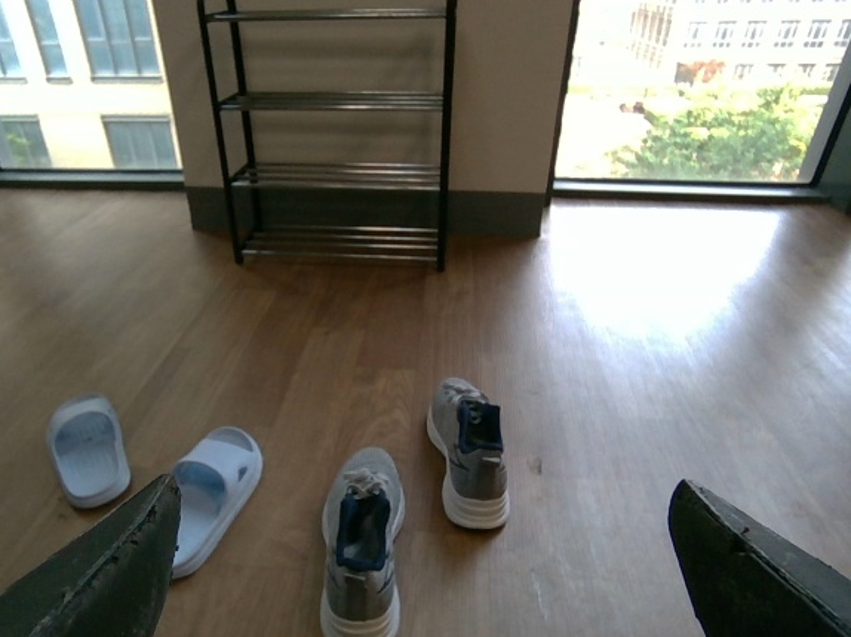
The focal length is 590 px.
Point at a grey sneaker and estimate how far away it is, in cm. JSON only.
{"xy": [463, 425], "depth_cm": 72.5}
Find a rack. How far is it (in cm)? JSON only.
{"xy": [252, 181], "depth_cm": 155.9}
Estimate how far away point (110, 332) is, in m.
1.17
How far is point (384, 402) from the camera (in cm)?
97.2
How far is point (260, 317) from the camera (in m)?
1.23
